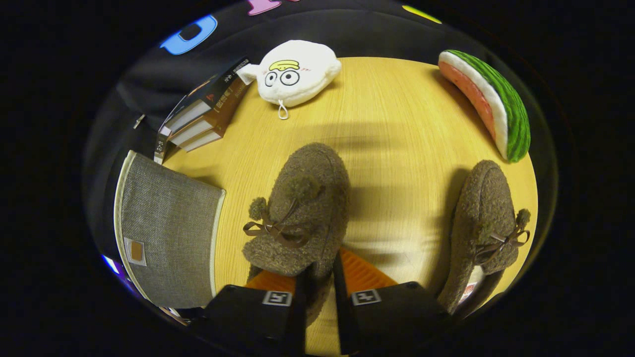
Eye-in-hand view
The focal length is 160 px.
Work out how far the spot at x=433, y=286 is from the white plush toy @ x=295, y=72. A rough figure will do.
Approximately 16 in.
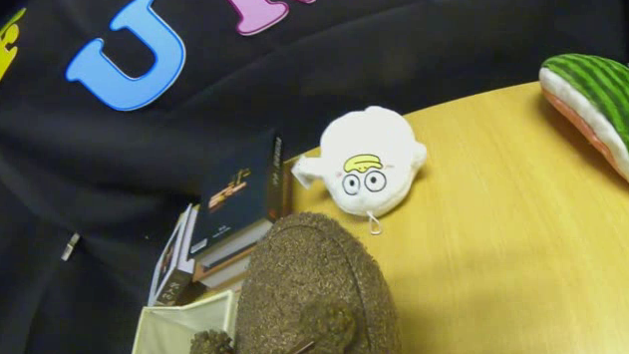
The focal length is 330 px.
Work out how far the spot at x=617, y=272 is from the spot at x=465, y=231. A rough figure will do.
Approximately 8 in.
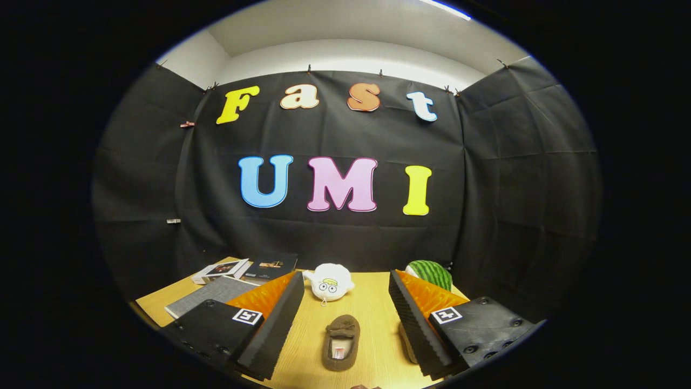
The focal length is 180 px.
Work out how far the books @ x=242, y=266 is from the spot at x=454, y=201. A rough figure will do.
Approximately 48 in.
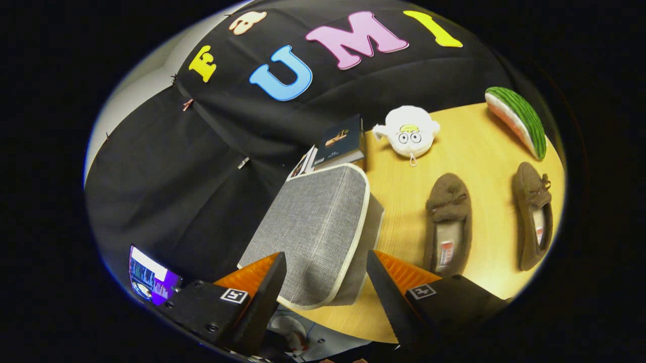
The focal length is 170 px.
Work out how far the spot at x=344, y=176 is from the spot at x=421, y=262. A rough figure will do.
Approximately 9 in.
